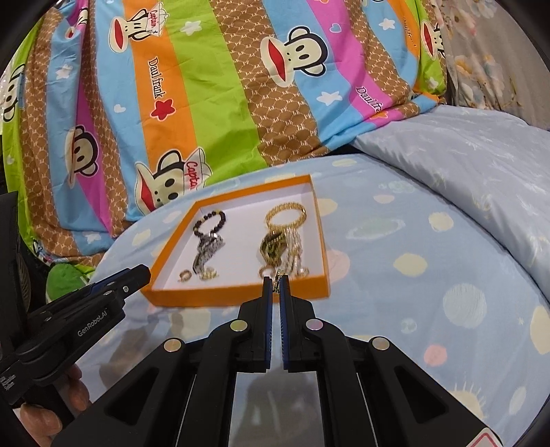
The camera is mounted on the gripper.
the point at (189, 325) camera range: 19 centimeters.
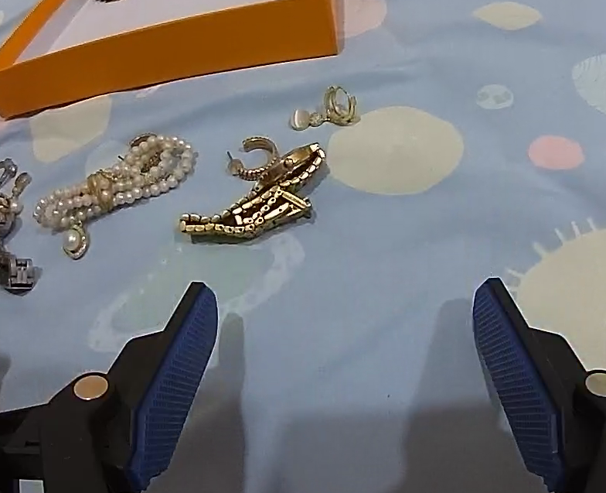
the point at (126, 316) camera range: 15 centimeters.
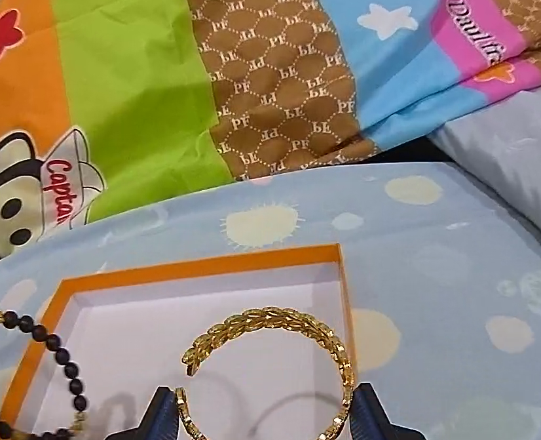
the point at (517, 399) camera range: 17 centimeters.
